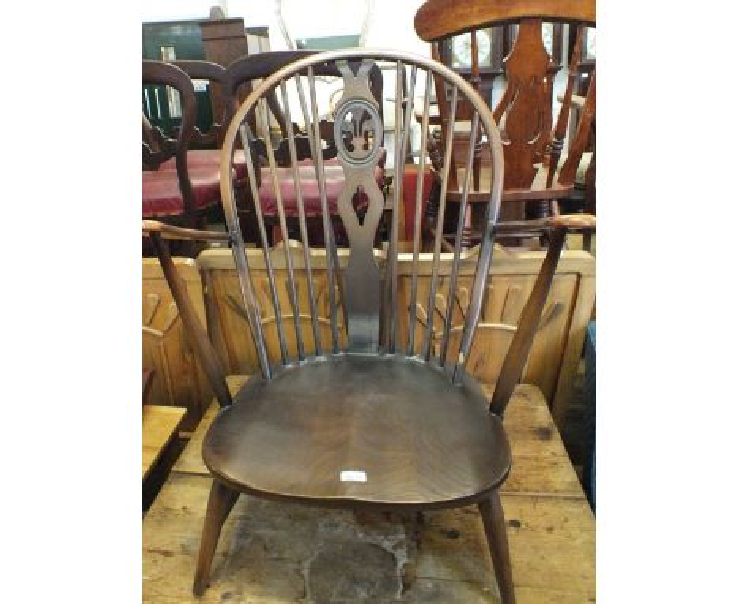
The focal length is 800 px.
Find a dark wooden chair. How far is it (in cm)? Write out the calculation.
Position in the image: (282, 154)
Endpoints: (268, 52), (313, 244)
Size in the image = sqrt((313 - 268)**2 + (244 - 52)**2) = 197 px
Real size ~ 53.7 cm
Distance from the camera = focal length * real size / size in the image = 800 * 53.7 / 197 = 218.1 cm
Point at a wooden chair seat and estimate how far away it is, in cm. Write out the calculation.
Position in the image: (361, 437)
Endpoints: (209, 434), (506, 440)
Size in the image = sqrt((506 - 209)**2 + (440 - 434)**2) = 297 px
Real size ~ 55.5 cm
Distance from the camera = focal length * real size / size in the image = 800 * 55.5 / 297 = 149.5 cm
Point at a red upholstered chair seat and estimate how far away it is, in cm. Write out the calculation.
Position in the image: (305, 190)
Endpoints: (260, 196), (381, 179)
Size in the image = sqrt((381 - 260)**2 + (196 - 179)**2) = 122 px
Real size ~ 33.8 cm
Distance from the camera = focal length * real size / size in the image = 800 * 33.8 / 122 = 221.6 cm
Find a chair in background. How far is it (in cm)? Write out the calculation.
Position in the image: (160, 155)
Endpoints: (165, 64), (190, 253)
Size in the image = sqrt((190 - 165)**2 + (253 - 64)**2) = 191 px
Real size ~ 52.7 cm
Distance from the camera = focal length * real size / size in the image = 800 * 52.7 / 191 = 220.7 cm
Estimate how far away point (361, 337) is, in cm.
178.0
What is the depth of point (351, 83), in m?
1.68
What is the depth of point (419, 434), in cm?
149.3
